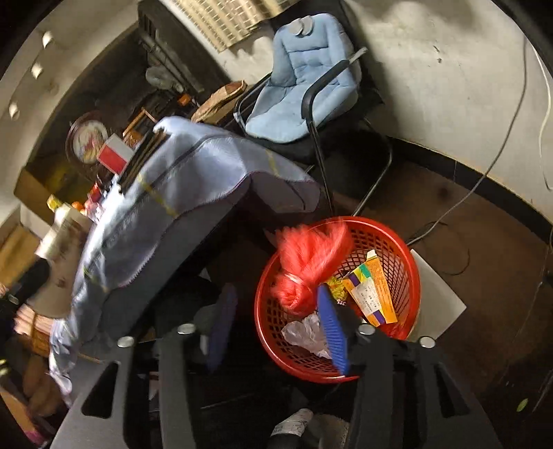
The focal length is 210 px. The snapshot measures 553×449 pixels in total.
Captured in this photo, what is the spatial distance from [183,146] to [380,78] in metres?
0.847

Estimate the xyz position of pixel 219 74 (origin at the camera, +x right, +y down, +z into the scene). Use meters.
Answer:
(-0.532, -1.465, 1.477)

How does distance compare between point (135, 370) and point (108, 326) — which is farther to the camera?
point (108, 326)

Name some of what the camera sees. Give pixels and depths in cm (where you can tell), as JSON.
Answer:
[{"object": "blue padded chair", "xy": [304, 79], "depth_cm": 77.3}, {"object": "dark floor", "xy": [484, 221]}, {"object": "red mesh basket", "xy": [397, 249]}, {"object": "orange box", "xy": [373, 294], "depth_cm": 28.1}]

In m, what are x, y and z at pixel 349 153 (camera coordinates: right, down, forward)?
(0.412, -0.472, 1.114)

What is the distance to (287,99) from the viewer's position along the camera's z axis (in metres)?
0.820

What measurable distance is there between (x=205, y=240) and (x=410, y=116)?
0.905 m

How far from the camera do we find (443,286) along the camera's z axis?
48.3 centimetres

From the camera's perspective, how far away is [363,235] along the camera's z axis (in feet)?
0.889

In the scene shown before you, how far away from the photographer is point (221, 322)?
0.084m

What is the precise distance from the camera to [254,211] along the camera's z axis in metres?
0.309

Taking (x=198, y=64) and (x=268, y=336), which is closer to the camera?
(x=268, y=336)

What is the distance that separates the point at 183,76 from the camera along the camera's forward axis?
63.27 inches

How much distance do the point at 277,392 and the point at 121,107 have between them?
5552 mm

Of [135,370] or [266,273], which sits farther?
[266,273]

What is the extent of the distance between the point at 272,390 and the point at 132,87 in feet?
17.971

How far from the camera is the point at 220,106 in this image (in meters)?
1.364

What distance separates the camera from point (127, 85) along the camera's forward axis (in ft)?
9.448
